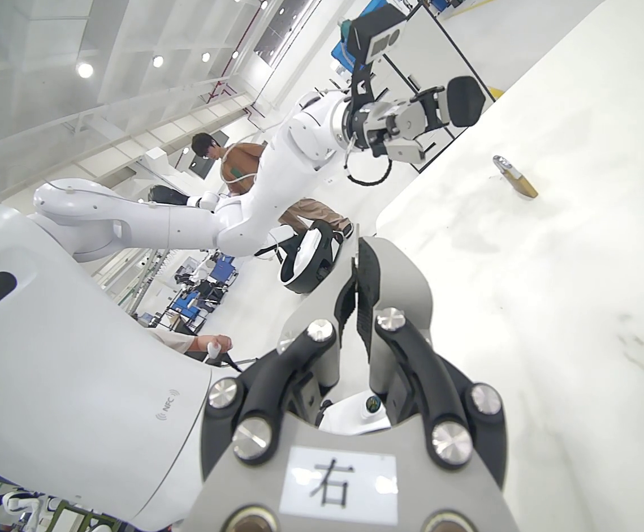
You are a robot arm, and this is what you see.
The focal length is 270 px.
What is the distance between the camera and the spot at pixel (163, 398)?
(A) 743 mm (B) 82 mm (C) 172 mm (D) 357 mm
D
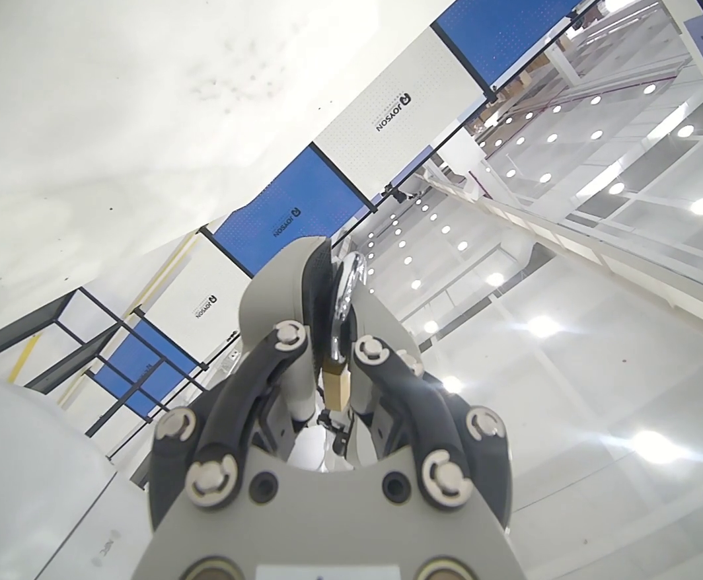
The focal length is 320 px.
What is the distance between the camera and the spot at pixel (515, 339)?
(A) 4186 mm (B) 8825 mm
B
